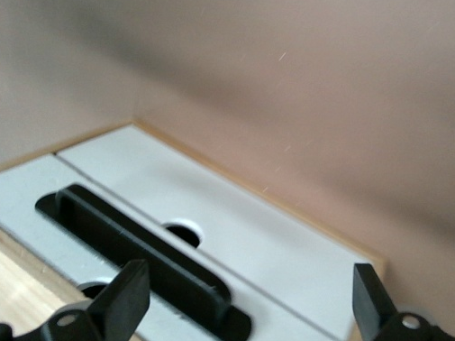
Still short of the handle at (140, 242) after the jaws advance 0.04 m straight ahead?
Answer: Yes.
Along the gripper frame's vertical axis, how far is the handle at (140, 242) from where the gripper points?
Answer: 0.023 m down.
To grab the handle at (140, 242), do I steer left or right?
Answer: left
